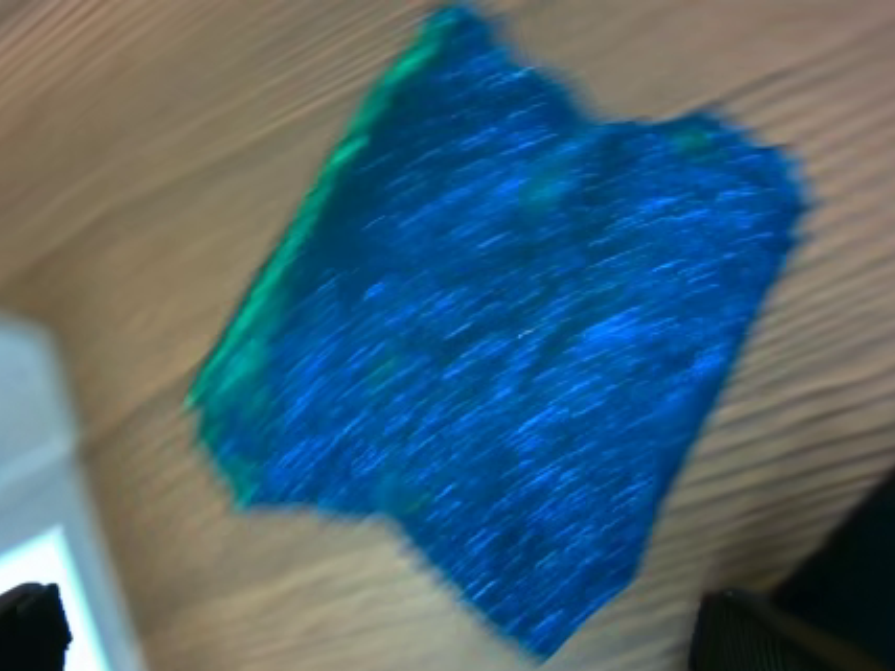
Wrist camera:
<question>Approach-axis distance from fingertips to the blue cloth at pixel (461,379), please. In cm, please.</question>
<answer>17.7</answer>
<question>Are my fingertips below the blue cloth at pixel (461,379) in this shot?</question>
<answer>yes</answer>
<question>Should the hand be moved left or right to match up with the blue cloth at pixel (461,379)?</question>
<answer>right</answer>
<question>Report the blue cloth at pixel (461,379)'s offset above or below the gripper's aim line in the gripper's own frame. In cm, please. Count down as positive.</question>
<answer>4.5</answer>
